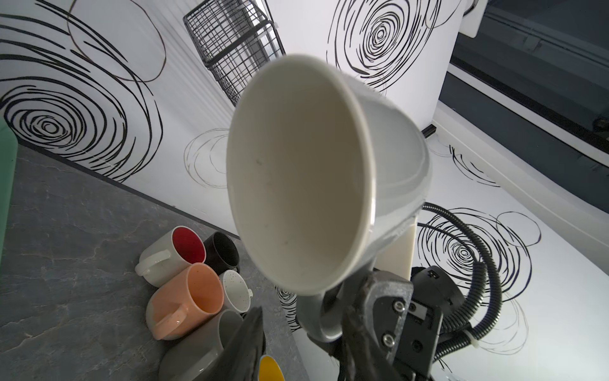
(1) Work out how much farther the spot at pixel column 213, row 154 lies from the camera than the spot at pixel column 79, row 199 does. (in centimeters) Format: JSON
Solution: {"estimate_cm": 20.5}
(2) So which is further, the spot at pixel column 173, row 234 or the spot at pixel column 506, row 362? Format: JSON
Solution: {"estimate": "spot at pixel column 506, row 362"}
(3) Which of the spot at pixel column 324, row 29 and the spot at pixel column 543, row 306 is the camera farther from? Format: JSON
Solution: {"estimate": "spot at pixel column 543, row 306"}
